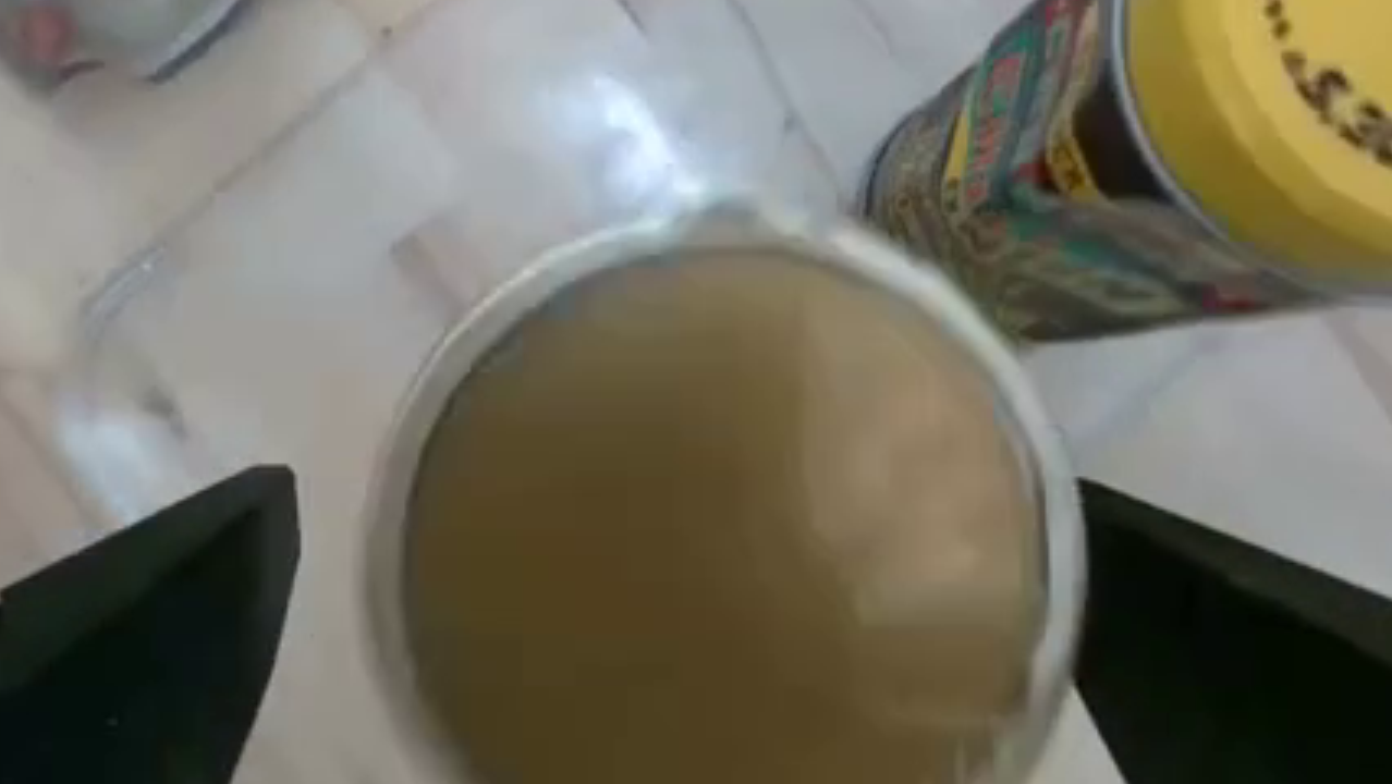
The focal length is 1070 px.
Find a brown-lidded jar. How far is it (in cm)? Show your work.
Location: (723, 547)
Edges: (421, 719), (1031, 392)
Size in the image = √((1031 - 421)² + (719 - 392)²) = 692 px
Physical size ≈ 5.6 cm
Distance = focal length × physical size / size in the image = 1070 × 5.6 / 692 = 8.7 cm
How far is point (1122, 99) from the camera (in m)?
0.10
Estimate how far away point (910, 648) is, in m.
0.09
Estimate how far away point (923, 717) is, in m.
0.08
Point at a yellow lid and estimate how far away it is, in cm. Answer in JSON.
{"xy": [1390, 24], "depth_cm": 9.0}
